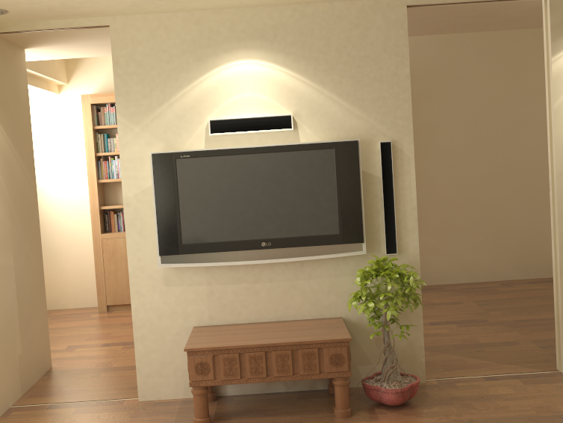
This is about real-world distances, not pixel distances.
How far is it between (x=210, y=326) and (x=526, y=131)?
4.93 m

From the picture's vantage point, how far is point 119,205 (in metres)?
7.40

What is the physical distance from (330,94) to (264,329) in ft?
5.28

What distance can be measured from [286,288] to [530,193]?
441cm

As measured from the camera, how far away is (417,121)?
25.2ft

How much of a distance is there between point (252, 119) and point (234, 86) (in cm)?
25

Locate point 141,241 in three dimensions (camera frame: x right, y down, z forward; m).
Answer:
(-0.94, 0.20, 4.46)

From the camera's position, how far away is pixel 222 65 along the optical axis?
4.38 metres

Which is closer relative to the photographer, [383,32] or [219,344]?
[219,344]

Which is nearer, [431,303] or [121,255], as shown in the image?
[431,303]

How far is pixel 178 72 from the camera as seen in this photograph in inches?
172

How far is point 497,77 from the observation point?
301 inches

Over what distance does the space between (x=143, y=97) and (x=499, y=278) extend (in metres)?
5.14

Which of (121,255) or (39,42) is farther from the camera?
(121,255)

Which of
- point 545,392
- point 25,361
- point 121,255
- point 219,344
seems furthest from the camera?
point 121,255

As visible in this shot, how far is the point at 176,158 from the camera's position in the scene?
4303 mm

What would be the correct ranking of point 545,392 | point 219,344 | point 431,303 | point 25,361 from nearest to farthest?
point 219,344 < point 545,392 < point 25,361 < point 431,303

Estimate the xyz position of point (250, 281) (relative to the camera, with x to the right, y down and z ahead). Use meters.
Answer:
(-0.21, 0.47, 4.49)

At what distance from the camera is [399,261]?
14.8ft

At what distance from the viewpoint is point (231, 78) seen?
4384 millimetres

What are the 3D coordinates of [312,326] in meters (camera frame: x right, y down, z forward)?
(0.20, 0.74, 4.33)

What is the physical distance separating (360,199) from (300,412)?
1407mm

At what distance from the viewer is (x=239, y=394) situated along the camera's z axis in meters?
4.55
